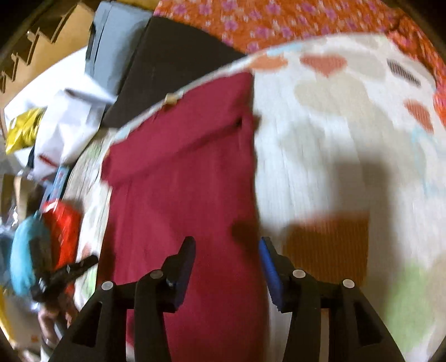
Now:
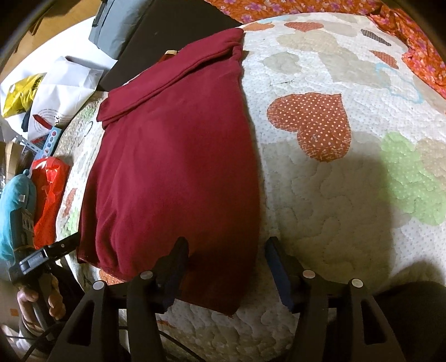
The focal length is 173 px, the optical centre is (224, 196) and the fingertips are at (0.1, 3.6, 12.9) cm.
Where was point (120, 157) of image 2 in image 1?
[131, 243]
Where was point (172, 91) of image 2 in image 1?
[176, 170]
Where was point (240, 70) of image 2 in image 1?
[253, 161]
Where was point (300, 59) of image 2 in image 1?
[327, 136]
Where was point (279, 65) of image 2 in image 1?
[300, 150]
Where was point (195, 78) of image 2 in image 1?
[201, 159]
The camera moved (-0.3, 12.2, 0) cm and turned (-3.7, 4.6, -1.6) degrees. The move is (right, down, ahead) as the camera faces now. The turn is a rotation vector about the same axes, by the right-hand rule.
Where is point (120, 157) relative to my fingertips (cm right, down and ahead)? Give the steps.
Same point in image 1: (131, 243)
Lens distortion: too large to triangulate
Estimated depth ~ 23.5 cm
Right of the camera ~ -16.7 cm
Down from the camera ~ -6.3 cm
From the fingertips = (right, down, depth) - fingertips = (-16.7, -6.3, 23.5) - (0.1, 3.6, 12.9) = (-16.8, -9.9, 10.6) cm
Would closing now pinch that exact spot? no
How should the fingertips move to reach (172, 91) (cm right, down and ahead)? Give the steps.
Same point in image 1: (176, 170)
Lens distortion: too large to triangulate
Estimated depth ~ 23.1 cm
Right of the camera ~ -8.3 cm
Down from the camera ~ -17.0 cm
From the fingertips = (right, down, depth) - fingertips = (-8.3, -17.0, 23.1) - (0.1, 3.6, 12.9) = (-8.4, -20.6, 10.2) cm
Would closing now pinch that exact spot? no
